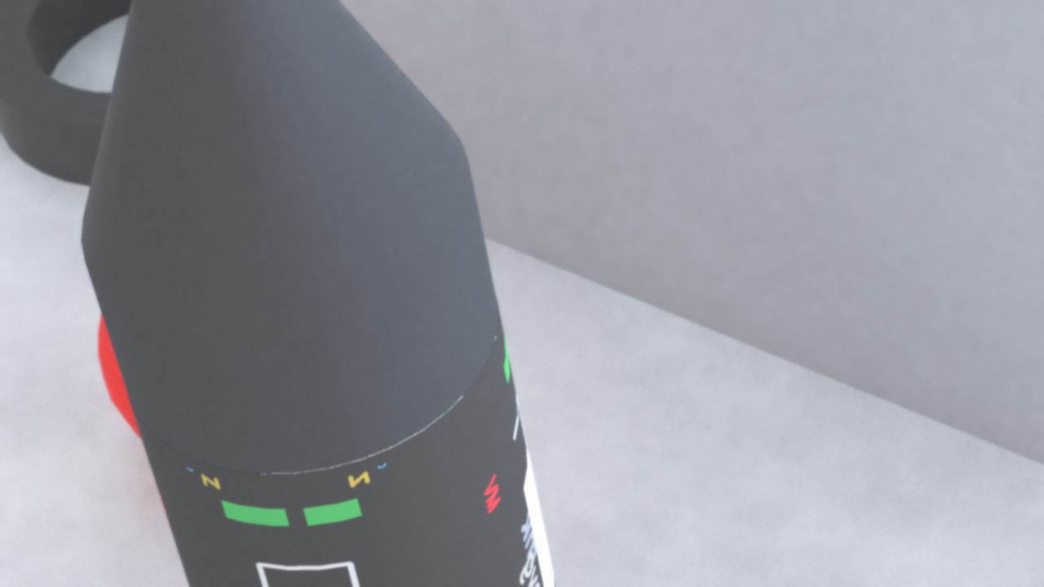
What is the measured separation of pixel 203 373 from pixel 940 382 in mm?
259

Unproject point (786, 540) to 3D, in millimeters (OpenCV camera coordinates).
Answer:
(66, 61, 746)

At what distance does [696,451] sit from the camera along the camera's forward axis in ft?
2.54

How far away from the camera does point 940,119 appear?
2.286 ft

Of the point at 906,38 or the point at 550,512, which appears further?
the point at 550,512

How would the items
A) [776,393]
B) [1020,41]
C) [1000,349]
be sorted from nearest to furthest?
[1020,41]
[1000,349]
[776,393]

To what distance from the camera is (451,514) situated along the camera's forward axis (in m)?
0.59

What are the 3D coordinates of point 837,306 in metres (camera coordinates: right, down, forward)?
(0.080, 0.003, 0.765)

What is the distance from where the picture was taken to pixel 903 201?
72.3 centimetres

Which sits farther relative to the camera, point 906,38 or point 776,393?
point 776,393

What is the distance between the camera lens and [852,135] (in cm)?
72.0

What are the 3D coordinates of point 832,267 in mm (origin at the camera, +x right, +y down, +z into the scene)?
(78, -7, 756)

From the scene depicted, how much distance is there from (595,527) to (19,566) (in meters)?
0.15

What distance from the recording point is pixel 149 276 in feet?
1.81

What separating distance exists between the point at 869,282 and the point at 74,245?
0.25 meters

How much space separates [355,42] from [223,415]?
7.5 cm

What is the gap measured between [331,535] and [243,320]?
57 mm

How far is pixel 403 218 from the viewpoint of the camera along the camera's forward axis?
55.3 cm

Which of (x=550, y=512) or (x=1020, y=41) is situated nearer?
(x=1020, y=41)

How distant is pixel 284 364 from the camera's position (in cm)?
55.4

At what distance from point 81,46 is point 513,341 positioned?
21.0cm

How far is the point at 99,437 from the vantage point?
0.81 meters

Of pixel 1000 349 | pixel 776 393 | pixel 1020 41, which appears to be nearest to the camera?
pixel 1020 41
